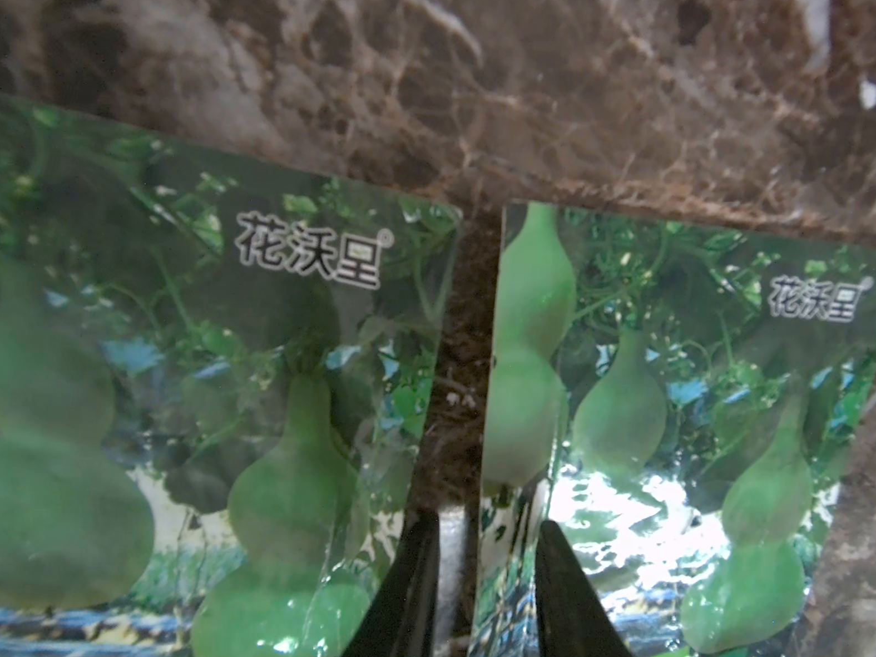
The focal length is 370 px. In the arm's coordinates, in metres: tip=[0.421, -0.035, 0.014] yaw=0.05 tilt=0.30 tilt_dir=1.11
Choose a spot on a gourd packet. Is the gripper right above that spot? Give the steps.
Gourd packet: pixel (686, 347)
Where the gripper would land: (484, 541)
Error right in the picture ≈ 0.051 m
Error up in the picture ≈ 0.044 m
Picture right, in the arm's axes = (cos(yaw), sin(yaw)) = (cos(0.05), sin(0.05)) = (0.999, 0.050)
Picture up, in the arm's axes = (-sin(yaw), cos(yaw)) = (-0.050, 0.999)
Move = error right × picture right + error up × picture up = 0.051 × (0.999, 0.050) + 0.044 × (-0.050, 0.999) = (0.049, 0.047) m
Target = tip + move = (0.421, -0.035) + (0.049, 0.047) = (0.470, 0.012) m
Distance to move = √(0.049² + 0.047²) = 0.068 m
Lined up (within 0.02 m)? 0.068 ≥ 0.02, so no
